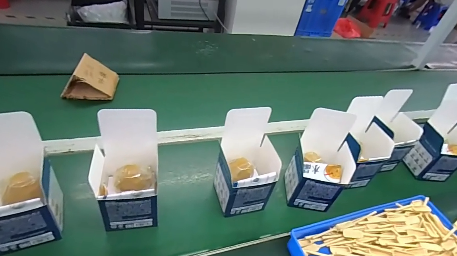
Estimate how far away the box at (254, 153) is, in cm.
46.4
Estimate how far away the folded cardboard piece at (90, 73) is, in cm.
66.8
